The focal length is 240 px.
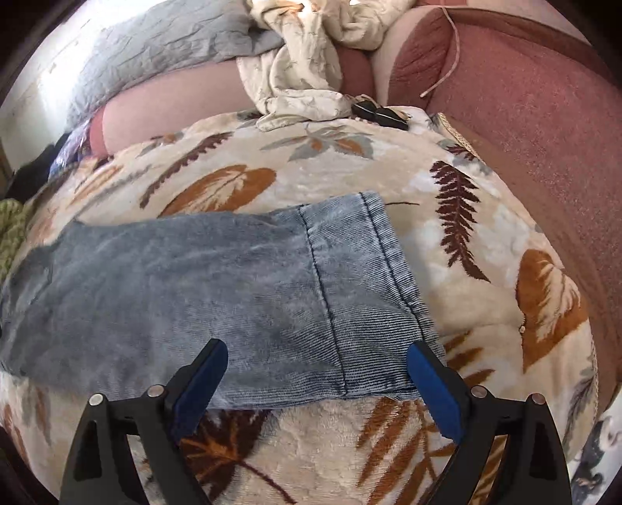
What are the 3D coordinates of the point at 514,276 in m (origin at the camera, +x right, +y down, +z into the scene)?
(0.195, 0.003, 0.173)

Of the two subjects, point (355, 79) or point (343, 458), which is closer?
point (343, 458)

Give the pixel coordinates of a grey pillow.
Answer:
(156, 51)

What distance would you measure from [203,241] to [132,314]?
0.09 metres

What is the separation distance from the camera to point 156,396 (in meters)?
0.06

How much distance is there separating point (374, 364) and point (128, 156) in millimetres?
636

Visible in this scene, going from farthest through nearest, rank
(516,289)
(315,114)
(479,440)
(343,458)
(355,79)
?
(355,79) > (315,114) > (516,289) > (343,458) > (479,440)

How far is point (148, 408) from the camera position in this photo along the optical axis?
0.06 meters

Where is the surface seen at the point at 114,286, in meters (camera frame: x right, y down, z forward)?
(-0.182, 0.012, 0.162)

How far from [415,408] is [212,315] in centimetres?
14.2

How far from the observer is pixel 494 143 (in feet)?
1.00

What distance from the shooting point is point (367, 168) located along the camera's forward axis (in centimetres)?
28.1

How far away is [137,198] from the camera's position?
271mm

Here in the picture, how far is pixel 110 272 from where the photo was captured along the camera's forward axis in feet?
0.55

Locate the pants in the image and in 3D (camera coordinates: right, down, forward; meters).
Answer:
(218, 295), at (-0.066, 0.015, 0.156)

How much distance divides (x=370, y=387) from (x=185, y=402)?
0.300 ft

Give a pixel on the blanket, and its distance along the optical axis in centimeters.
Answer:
(350,163), 28.8 centimeters

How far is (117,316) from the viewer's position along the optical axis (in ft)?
0.49

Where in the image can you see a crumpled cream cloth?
(307, 66)

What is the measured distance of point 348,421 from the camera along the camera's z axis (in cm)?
12.0

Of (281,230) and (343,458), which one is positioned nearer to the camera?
(343,458)
